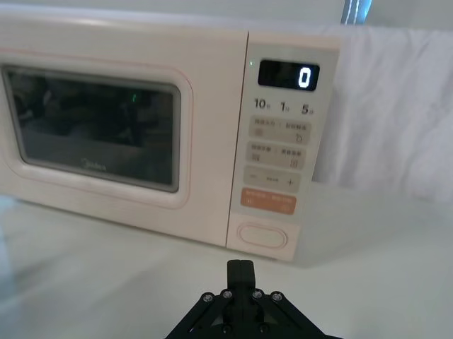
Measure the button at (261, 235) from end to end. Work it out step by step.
True size ~ 5.7 cm
Endpoints: (237, 230), (287, 241)
Apparent size = sqrt((287 - 237)**2 + (241 - 230)**2) = 51 px
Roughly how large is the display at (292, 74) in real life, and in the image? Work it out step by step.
True size ~ 5.3 cm
Endpoints: (259, 71), (318, 78)
Apparent size = sqrt((318 - 259)**2 + (78 - 71)**2) = 59 px
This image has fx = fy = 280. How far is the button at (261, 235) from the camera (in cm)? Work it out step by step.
Distance from the camera = focal length * true size / apparent size = 280 * 5.7 / 51 = 31.3 cm
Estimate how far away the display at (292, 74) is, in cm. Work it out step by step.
Distance from the camera = focal length * true size / apparent size = 280 * 5.3 / 59 = 25.2 cm
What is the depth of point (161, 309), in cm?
27.0
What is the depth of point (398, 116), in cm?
57.0
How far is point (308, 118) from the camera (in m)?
0.261
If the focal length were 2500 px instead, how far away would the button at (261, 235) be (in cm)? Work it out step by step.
Distance from the camera = focal length * true size / apparent size = 2500 * 5.7 / 51 = 279.4 cm
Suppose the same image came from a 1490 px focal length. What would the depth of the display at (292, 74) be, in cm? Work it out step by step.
Distance from the camera = focal length * true size / apparent size = 1490 * 5.3 / 59 = 133.8 cm
